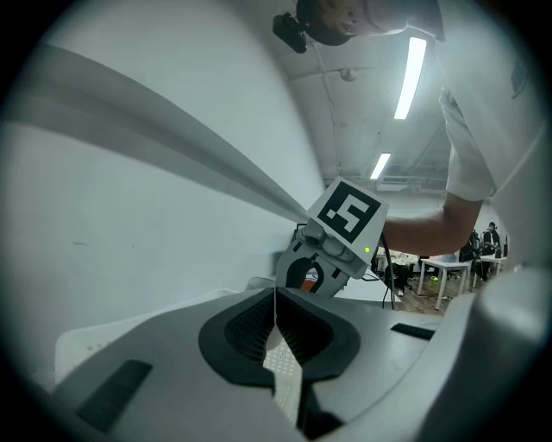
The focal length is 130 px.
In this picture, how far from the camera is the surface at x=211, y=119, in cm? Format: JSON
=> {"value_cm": 37.8}
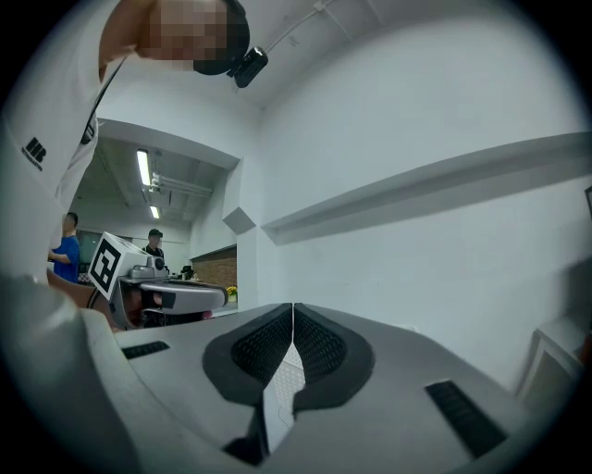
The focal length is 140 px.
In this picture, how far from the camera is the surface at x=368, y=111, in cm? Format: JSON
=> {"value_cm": 53.9}
